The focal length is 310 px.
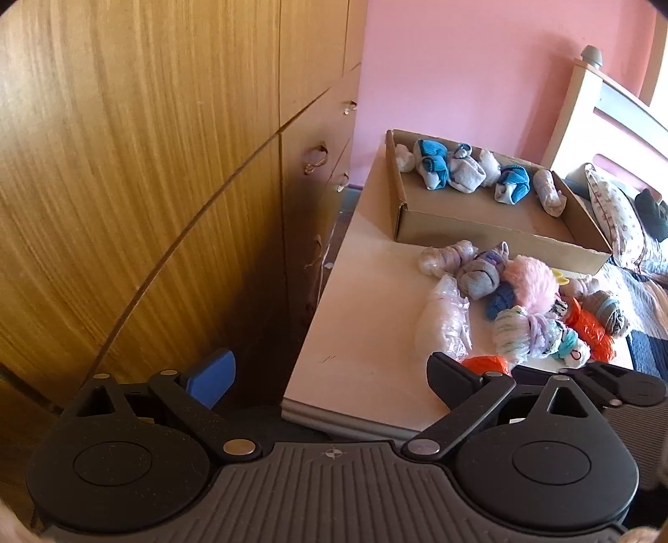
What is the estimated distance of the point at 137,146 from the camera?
0.136 meters

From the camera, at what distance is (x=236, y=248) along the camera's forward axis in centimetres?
31.3

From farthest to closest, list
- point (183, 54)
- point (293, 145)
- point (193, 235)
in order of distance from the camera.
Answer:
point (293, 145) → point (193, 235) → point (183, 54)

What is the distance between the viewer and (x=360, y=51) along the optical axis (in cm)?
70.8

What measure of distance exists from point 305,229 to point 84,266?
0.502 meters

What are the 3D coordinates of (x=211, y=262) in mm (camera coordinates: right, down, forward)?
(-109, -20, 263)

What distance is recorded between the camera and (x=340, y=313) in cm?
29.4

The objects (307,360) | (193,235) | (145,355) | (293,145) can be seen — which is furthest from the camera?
(293,145)

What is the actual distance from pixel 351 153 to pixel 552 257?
0.829 metres

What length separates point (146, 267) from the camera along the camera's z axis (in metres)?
0.173

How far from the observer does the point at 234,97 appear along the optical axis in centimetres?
21.7

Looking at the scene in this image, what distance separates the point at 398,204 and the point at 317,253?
438 millimetres

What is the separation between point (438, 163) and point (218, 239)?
0.332 m

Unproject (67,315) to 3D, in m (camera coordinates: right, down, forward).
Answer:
(-0.130, 0.015, 0.111)

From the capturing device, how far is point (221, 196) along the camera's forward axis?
250 mm

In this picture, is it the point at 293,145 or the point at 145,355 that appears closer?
the point at 145,355

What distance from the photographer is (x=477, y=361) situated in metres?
0.231

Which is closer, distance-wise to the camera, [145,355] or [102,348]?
[102,348]

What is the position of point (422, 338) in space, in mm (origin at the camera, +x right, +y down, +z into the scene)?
(75, 46, 255)

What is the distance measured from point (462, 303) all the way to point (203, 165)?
241mm

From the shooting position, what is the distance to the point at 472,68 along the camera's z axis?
2.344ft

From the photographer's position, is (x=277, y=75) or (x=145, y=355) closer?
(x=145, y=355)

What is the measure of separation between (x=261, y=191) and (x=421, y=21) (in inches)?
31.24
